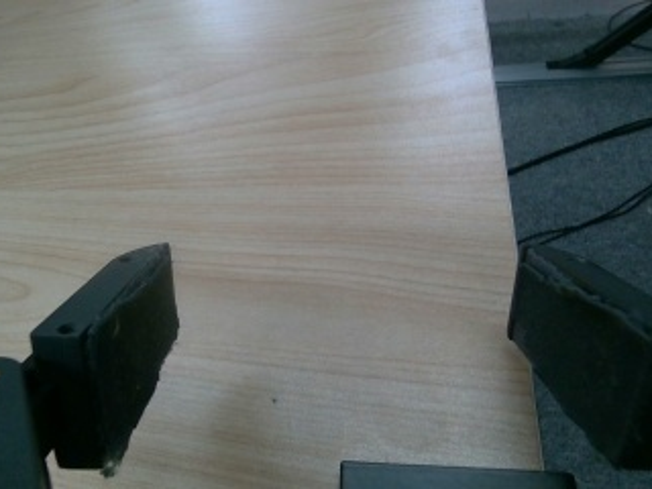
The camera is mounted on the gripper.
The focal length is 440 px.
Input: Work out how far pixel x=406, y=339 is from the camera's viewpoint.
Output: 114 mm
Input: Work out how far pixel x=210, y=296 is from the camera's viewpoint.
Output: 131 mm
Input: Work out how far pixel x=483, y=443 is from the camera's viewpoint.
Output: 98 mm
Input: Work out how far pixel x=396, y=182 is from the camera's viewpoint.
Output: 148 mm
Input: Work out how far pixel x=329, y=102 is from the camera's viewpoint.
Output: 182 mm
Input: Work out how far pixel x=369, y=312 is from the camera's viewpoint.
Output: 120 mm
